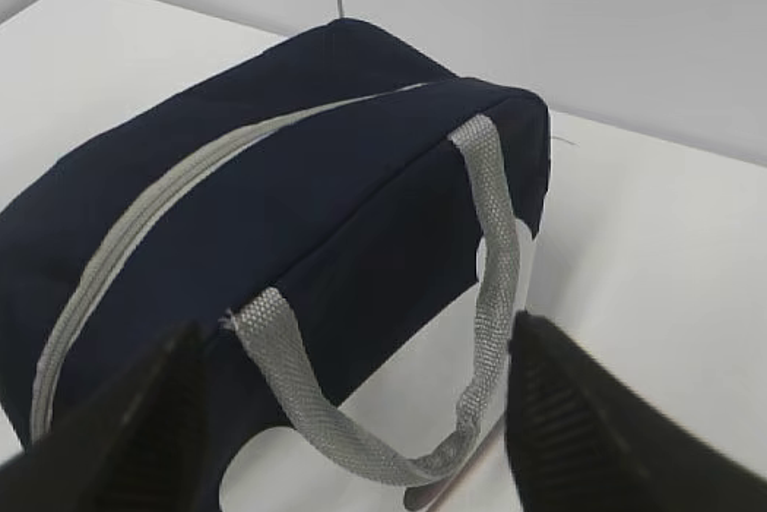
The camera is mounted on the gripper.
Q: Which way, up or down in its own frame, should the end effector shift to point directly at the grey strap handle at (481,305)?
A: The gripper should go down.
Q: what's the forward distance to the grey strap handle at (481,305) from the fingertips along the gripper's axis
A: The grey strap handle at (481,305): 175 millimetres.
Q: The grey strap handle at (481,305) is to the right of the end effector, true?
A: Yes
